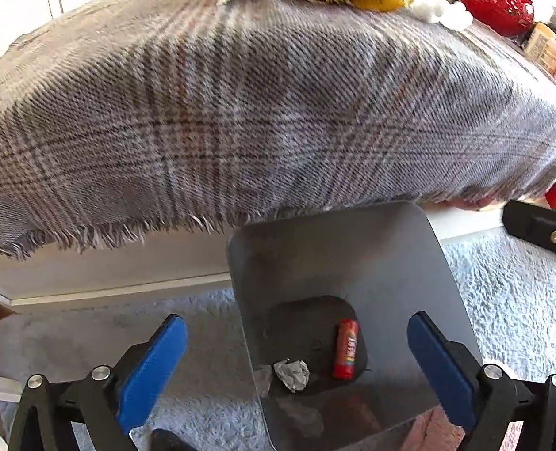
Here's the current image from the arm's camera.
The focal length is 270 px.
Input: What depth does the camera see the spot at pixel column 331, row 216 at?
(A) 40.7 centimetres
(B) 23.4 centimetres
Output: (B)
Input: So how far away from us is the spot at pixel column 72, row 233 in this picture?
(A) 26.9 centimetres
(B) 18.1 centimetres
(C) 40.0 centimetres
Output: (B)
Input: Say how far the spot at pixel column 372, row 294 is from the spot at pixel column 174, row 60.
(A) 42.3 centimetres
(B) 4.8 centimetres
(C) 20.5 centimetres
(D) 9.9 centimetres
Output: (C)
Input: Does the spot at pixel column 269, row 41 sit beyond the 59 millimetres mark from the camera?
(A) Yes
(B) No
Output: (A)
